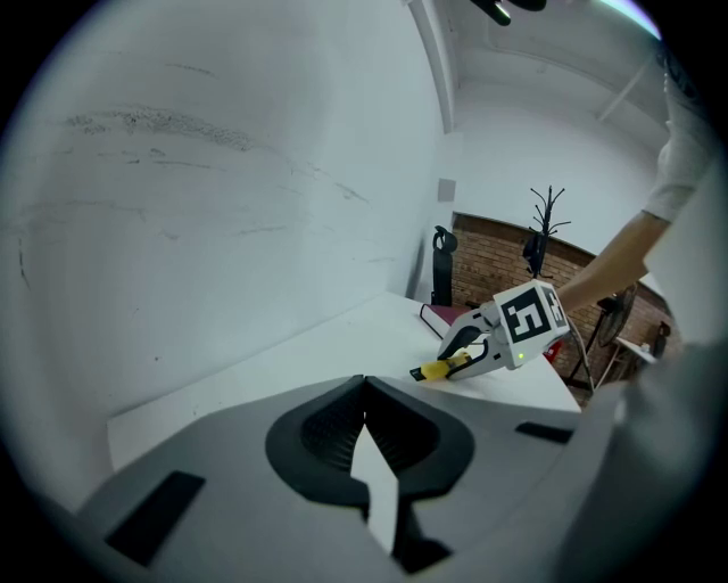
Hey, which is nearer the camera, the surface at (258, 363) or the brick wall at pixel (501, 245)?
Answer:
the surface at (258, 363)
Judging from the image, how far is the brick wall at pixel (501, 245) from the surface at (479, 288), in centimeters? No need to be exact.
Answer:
about 51 cm
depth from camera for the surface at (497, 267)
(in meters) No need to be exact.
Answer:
about 1.52 m
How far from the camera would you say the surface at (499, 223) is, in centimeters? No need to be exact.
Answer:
about 143 cm
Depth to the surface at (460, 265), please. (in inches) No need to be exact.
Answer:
about 67 in
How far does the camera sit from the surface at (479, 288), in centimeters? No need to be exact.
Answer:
about 164 cm
